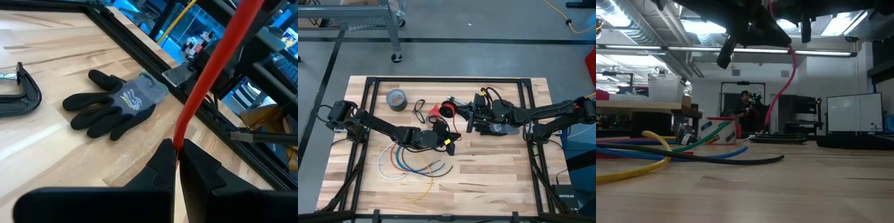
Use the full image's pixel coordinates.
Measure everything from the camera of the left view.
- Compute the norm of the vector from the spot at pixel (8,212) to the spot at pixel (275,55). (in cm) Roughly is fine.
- Around 92 centimeters, point to point.
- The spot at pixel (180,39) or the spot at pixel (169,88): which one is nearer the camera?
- The spot at pixel (169,88) is closer to the camera.
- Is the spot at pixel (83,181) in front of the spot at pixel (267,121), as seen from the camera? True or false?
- true
